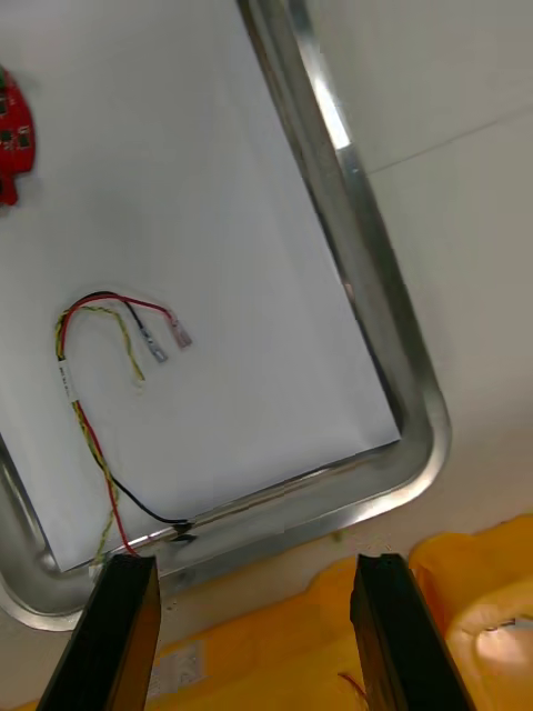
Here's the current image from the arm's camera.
Along the viewing direction, how far away is point (321, 247)? Report lengths in inches. No need to be exact.

approx. 9 inches

What's the depth to point (176, 448)? Report lengths in inches. No need to be exact.

approx. 10 inches

Tell me the distance from the viewpoint to point (171, 402). Report lengths in inches. No need to be exact.

approx. 10 inches

Along the viewing direction, how far away is point (232, 97)? Report lengths in inches. No need to be exact.

approx. 9 inches

